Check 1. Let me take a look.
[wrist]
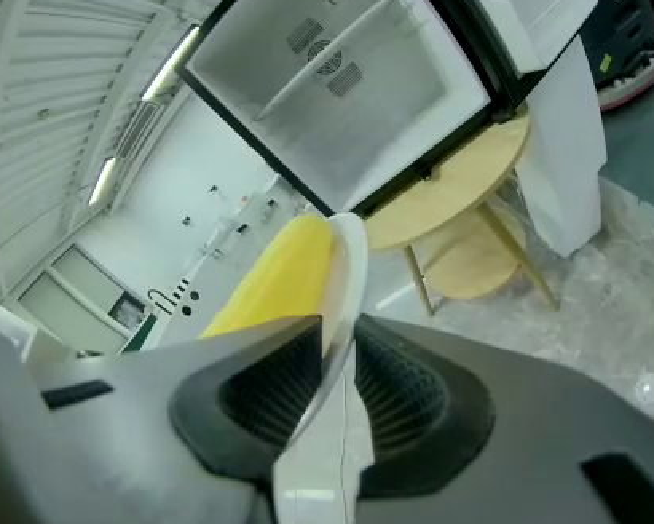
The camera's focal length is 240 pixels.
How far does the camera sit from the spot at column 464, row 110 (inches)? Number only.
13.9
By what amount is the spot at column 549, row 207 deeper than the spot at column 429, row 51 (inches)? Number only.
10.3
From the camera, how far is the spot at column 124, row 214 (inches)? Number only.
178.5
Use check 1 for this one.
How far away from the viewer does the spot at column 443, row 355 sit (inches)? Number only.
3.1
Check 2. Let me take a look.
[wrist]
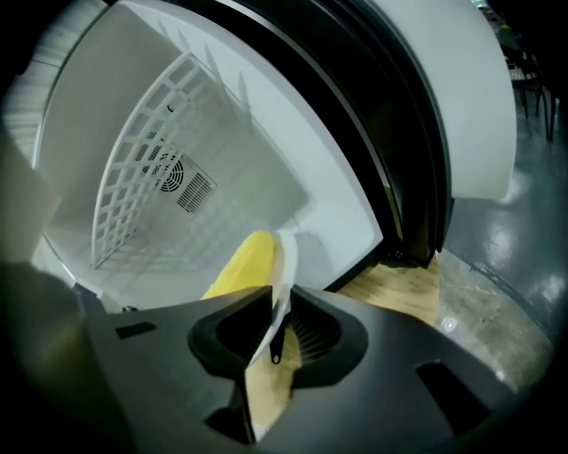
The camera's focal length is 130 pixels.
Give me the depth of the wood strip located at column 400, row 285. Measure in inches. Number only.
4.5
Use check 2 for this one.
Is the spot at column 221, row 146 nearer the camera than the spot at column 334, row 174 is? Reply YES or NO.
NO
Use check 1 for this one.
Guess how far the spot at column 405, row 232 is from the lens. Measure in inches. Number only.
15.7
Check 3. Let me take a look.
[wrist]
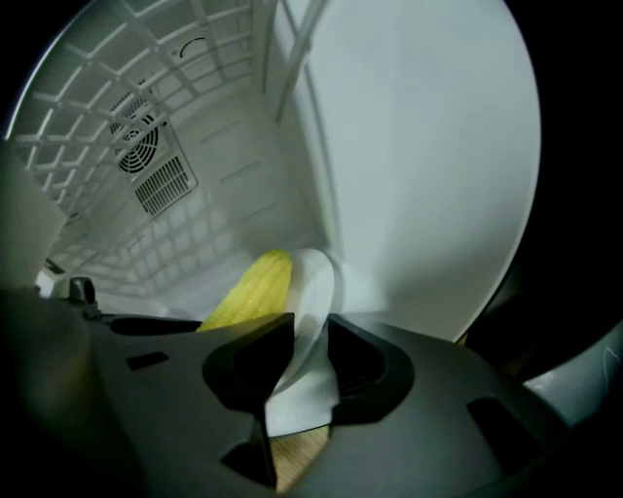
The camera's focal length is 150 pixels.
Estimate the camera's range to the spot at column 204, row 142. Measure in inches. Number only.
5.4
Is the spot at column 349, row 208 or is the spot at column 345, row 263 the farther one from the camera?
spot at column 345, row 263
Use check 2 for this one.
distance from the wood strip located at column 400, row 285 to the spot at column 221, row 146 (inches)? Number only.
14.2
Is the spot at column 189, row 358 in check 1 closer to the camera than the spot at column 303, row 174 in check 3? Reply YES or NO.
YES
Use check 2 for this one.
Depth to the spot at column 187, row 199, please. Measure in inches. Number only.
10.3
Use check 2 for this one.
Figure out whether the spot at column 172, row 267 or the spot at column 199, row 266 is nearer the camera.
spot at column 172, row 267
